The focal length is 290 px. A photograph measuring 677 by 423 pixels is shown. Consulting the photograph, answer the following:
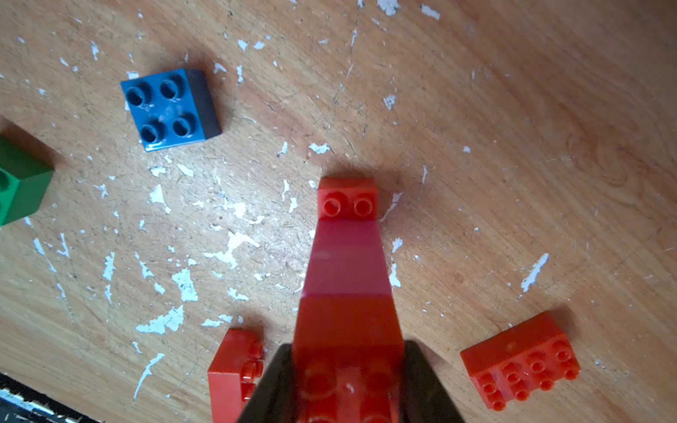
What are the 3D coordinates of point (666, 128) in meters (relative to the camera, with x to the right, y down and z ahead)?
(0.181, -0.043, 0.151)

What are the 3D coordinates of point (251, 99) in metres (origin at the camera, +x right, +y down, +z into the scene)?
(-0.047, -0.056, 0.154)

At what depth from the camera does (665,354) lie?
0.203 m

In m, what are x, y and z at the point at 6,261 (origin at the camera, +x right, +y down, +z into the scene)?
(-0.212, 0.029, 0.195)

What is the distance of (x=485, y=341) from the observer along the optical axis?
0.666 ft

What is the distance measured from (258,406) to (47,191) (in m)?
0.197

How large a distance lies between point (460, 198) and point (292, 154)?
0.100 metres

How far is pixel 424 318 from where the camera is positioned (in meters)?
0.199

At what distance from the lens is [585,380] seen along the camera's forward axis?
0.213 metres

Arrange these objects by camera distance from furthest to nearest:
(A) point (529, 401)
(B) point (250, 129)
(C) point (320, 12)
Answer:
(A) point (529, 401), (B) point (250, 129), (C) point (320, 12)

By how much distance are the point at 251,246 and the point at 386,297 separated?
0.379ft

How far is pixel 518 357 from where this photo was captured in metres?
0.185

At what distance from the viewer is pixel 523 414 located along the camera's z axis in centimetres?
22.7

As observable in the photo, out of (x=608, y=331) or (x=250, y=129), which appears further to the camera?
(x=608, y=331)

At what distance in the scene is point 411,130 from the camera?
15.6cm

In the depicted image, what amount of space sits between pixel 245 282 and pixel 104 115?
118 millimetres

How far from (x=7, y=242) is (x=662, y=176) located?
15.60 inches

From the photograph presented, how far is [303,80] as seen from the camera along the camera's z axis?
0.150m

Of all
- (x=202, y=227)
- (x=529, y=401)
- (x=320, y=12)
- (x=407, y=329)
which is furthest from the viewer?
(x=529, y=401)

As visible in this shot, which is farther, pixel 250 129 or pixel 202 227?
pixel 202 227

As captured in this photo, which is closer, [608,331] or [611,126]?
[611,126]

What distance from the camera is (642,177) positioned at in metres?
0.161

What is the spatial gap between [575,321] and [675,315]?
0.066 m
